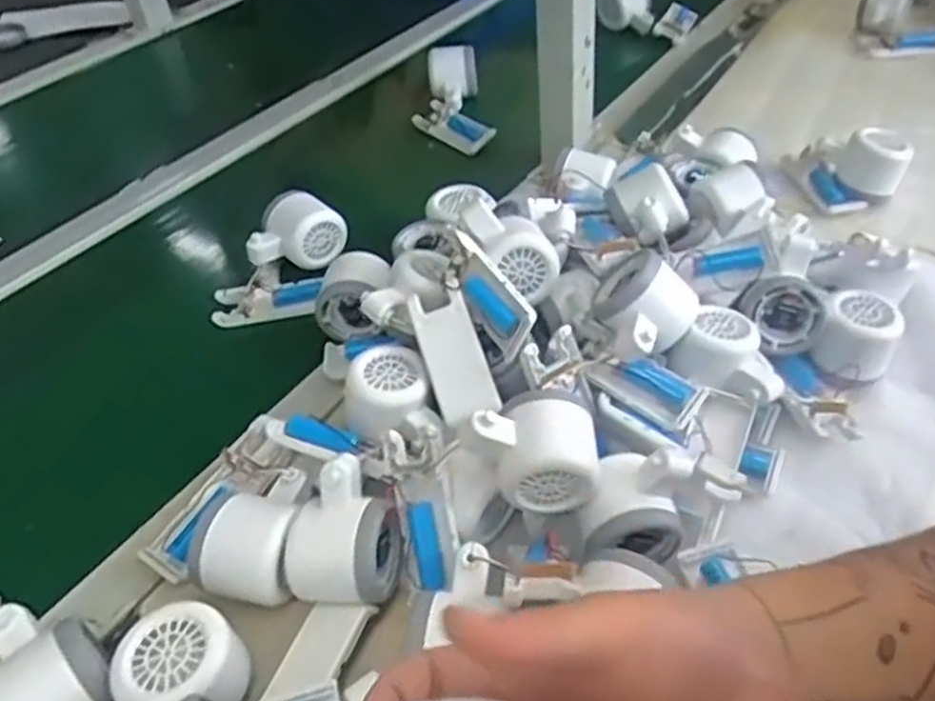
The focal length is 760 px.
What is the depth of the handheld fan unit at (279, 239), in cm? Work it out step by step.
Opposite edges: (309, 192), (226, 328)
Physical span ≈ 13.7 cm
Span in the image = √((309 − 226)² + (328 − 192)²) = 159 px
Distance = focal length × physical span / span in the image = 760 × 13.7 / 159 = 65.5 cm
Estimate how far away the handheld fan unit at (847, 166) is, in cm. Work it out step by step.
Opposite edges: (793, 182), (913, 149)
Physical span ≈ 12.0 cm
Span in the image = √((913 − 793)² + (182 − 149)²) = 124 px
Distance = focal length × physical span / span in the image = 760 × 12.0 / 124 = 73.5 cm
